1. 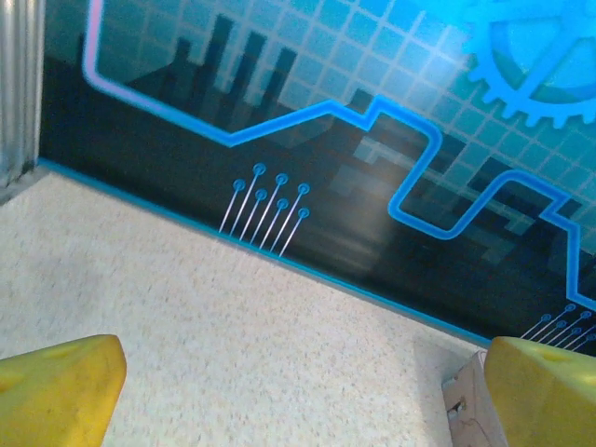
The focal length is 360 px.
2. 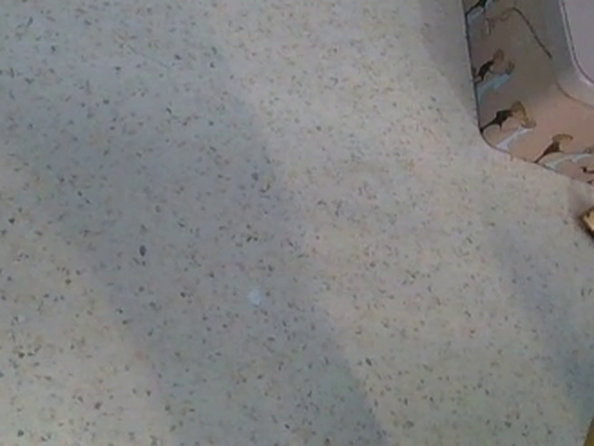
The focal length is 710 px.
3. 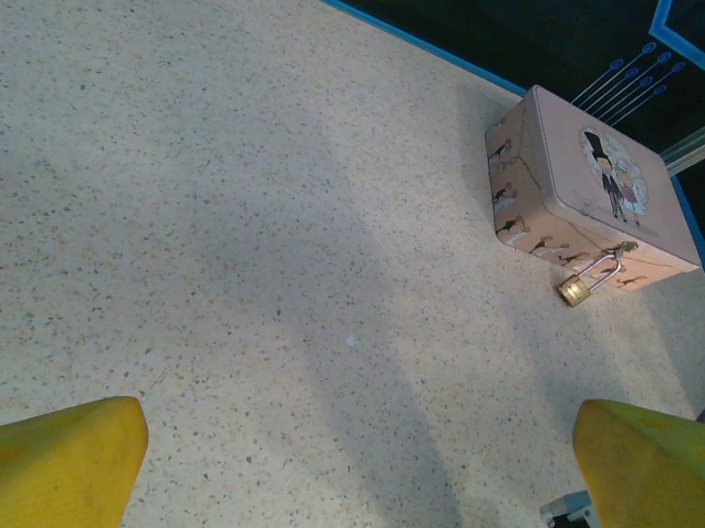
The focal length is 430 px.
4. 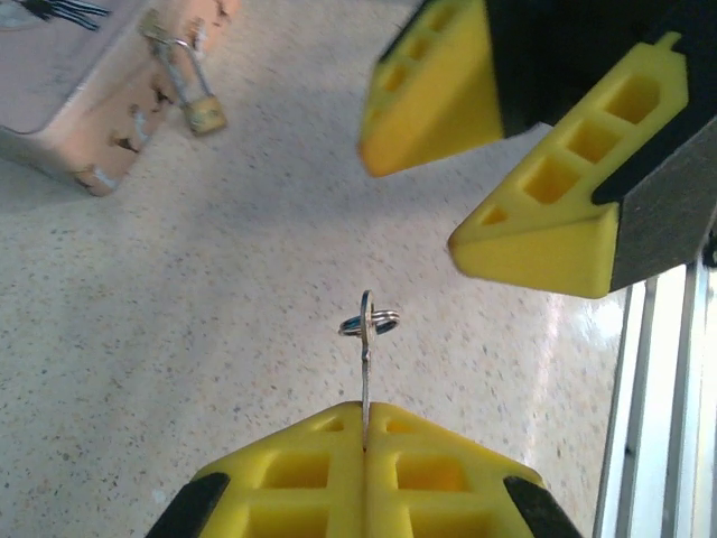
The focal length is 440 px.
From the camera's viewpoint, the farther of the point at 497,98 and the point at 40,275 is the point at 40,275.
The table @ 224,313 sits 32.8 centimeters from the camera.
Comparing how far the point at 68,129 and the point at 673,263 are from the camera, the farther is the point at 68,129.
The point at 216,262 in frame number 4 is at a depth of 34.0 centimeters.
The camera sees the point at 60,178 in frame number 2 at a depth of 33.5 centimeters.
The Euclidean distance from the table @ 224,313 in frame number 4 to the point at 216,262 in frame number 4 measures 4.1 centimeters.
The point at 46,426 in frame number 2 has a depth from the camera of 28.9 centimeters.
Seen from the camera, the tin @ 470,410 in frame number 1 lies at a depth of 46.6 centimeters.
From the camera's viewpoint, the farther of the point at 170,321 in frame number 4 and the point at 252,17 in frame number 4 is the point at 252,17 in frame number 4.
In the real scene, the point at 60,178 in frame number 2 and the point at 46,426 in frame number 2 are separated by 11.7 centimeters, point to point.
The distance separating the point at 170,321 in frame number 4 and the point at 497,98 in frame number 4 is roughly 27.4 centimeters.
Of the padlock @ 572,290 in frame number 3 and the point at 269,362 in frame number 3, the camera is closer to the point at 269,362 in frame number 3.
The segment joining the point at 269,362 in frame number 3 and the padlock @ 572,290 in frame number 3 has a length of 35.8 centimeters.
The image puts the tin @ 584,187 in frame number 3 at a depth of 45.4 centimeters.
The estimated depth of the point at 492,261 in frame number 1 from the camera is 61.0 centimeters.
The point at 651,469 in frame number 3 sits 7.0 centimeters from the camera.
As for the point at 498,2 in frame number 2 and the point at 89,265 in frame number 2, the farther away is the point at 498,2 in frame number 2.
